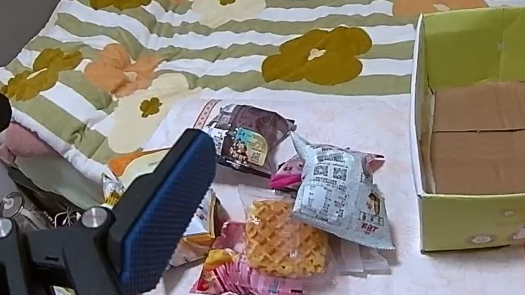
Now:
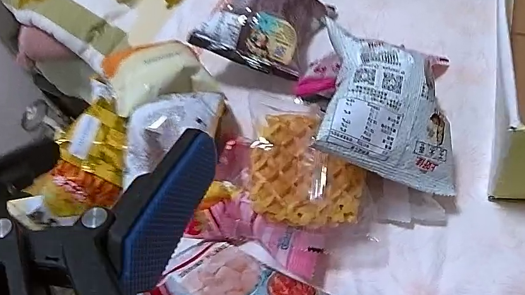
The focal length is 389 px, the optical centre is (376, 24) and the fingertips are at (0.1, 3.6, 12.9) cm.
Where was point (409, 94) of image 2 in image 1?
[352, 180]
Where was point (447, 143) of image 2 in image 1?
[383, 213]
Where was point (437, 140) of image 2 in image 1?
[375, 211]
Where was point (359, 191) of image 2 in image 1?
[324, 250]
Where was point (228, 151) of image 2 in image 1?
[225, 229]
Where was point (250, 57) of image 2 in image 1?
[233, 161]
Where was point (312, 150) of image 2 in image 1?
[288, 223]
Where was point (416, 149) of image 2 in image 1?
[359, 217]
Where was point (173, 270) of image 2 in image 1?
out of view
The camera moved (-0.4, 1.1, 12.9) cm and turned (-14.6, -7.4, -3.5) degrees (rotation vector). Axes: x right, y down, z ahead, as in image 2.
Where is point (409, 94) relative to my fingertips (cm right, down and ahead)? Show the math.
In image 1: (352, 180)
Lens distortion: too large to triangulate
Estimated depth: about 25.2 cm
Right of the camera = (x - centre x) * depth / focal length = (409 - 376) * 25.2 / 389 = 2.1 cm
Down from the camera = (y - centre y) * depth / focal length = (94 - 24) * 25.2 / 389 = 4.5 cm
From the fingertips = (right, down, depth) - fingertips = (2.1, 4.5, 25.2) - (0.1, 3.6, 12.9) = (2.0, 0.9, 12.3) cm
Between the fingers? no
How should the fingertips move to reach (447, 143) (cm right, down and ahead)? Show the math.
In image 1: (383, 213)
Lens distortion: too large to triangulate
Estimated depth: about 27.1 cm
Right of the camera: about 5.2 cm
Down from the camera: about 8.7 cm
From the fingertips = (right, down, depth) - fingertips = (5.2, 8.7, 27.1) - (0.1, 3.6, 12.9) = (5.1, 5.1, 14.2) cm
Between the fingers? no
